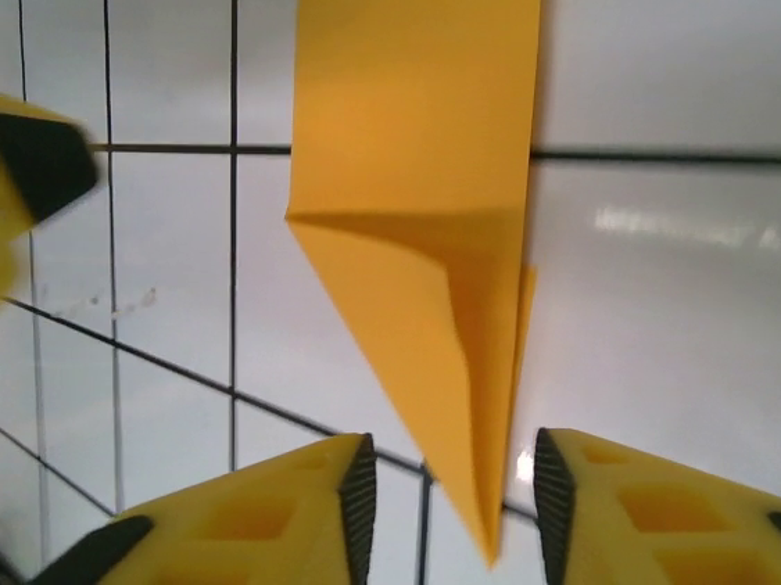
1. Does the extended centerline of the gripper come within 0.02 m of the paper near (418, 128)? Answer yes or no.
No.
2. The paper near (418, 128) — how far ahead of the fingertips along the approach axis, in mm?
96
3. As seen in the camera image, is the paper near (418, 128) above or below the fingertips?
Above.
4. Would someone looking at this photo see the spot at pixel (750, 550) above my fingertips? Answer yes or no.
No.
